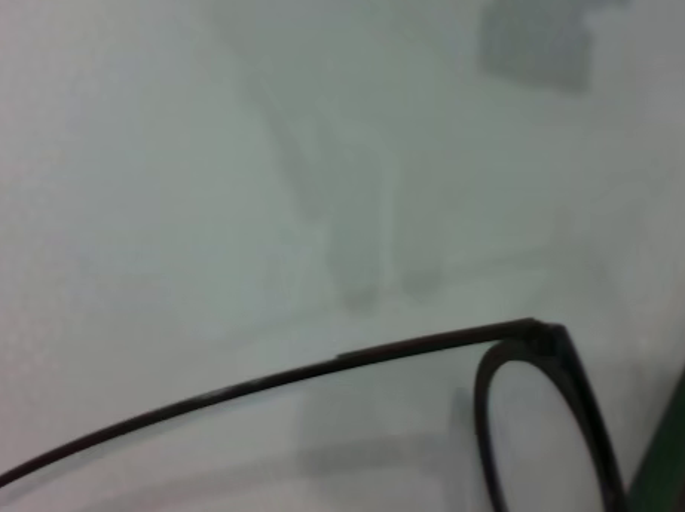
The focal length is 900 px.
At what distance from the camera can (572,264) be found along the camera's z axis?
22.2 cm

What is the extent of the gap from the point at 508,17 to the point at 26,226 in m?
0.122

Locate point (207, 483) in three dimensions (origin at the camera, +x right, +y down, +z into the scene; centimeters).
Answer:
(-2.8, 4.7, 19.0)

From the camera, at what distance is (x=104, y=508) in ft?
0.601

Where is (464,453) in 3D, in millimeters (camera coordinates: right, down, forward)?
(28, 46, 210)

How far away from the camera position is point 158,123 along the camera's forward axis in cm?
18.9

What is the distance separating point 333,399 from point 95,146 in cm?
7.4

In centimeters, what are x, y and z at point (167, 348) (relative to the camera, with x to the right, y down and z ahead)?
(-3.6, 1.9, 18.8)

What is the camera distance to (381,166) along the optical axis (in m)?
0.205

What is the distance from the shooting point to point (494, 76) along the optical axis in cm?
21.6

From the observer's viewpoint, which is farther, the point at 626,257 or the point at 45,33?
the point at 626,257

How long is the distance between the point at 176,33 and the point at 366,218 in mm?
58

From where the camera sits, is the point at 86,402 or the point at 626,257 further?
the point at 626,257

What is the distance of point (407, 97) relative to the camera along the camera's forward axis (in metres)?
0.208

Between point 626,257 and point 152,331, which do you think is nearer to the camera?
point 152,331

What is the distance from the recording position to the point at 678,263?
0.233m

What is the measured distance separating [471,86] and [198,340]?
0.088m

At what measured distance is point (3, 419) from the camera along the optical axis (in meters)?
0.177

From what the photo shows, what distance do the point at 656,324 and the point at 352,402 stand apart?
8.4cm

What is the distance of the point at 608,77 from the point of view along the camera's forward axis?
0.227 meters
